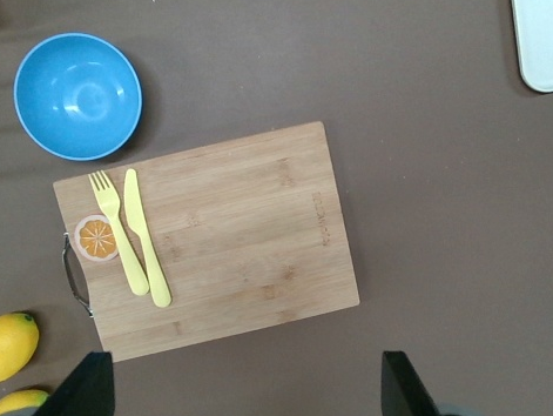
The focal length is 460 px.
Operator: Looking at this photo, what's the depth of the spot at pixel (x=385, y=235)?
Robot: 58.6 cm
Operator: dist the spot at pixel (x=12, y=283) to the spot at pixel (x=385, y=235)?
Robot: 47.5 cm
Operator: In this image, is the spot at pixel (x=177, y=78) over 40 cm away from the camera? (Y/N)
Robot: Y
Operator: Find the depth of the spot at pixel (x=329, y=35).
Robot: 53.9 cm
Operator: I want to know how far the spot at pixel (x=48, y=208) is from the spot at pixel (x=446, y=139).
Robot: 50.2 cm
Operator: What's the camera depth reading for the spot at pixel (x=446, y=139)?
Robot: 56.8 cm
